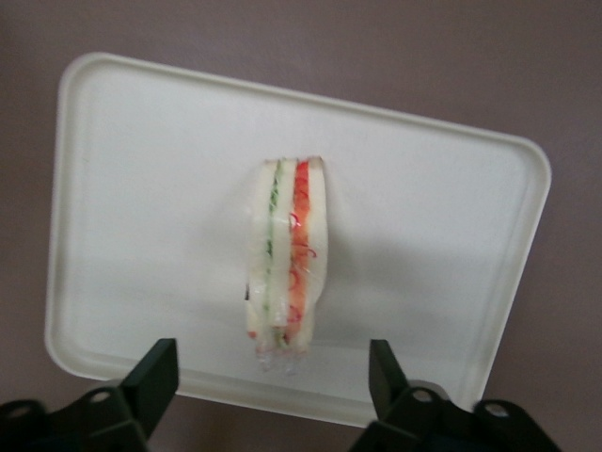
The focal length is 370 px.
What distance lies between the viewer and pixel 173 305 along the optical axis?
312 mm

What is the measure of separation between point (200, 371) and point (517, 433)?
0.933 feet

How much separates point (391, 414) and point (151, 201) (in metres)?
0.26

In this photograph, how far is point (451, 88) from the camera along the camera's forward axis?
10.85 inches

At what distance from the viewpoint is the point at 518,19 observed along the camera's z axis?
0.27m

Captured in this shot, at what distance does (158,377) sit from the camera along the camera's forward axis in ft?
0.42

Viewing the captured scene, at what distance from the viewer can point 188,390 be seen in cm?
32.4

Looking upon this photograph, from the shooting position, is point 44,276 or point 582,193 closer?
point 582,193

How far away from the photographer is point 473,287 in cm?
30.4

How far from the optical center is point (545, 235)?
0.970ft

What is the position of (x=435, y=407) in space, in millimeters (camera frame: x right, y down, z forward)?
(37, 50, 102)

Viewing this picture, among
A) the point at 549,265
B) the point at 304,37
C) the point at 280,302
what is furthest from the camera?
the point at 549,265

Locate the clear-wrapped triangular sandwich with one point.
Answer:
(287,254)

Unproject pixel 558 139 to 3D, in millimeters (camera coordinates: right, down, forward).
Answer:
(198, -71, 281)

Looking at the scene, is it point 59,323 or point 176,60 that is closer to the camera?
point 176,60

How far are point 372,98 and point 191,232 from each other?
0.18m

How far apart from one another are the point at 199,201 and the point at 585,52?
0.31 meters

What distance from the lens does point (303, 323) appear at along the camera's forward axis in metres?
0.24
